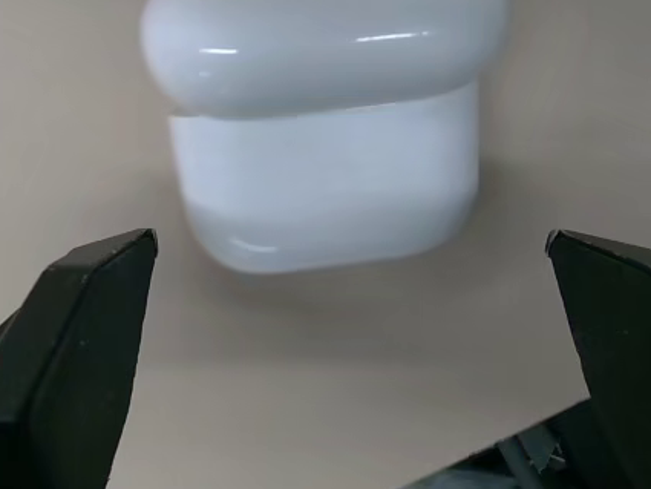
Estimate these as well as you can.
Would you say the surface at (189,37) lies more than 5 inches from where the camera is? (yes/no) no
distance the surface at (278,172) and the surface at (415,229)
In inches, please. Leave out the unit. 0.9
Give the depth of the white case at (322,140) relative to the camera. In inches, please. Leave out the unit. 3.4
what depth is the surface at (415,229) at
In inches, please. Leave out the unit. 3.7
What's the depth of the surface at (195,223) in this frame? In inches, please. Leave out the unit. 3.6
